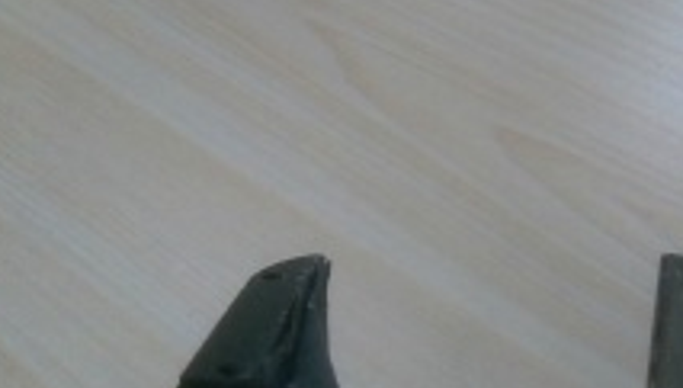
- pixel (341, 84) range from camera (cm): 29
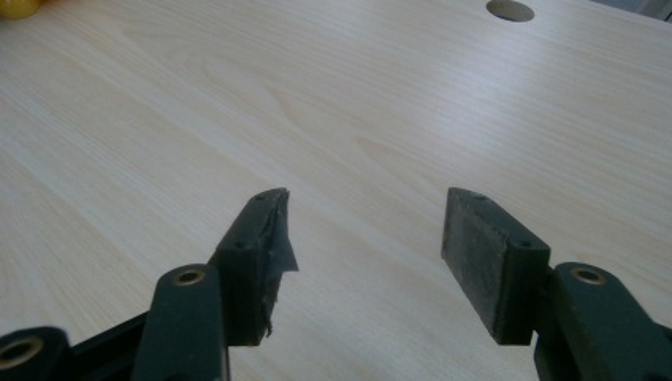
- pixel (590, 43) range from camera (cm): 37
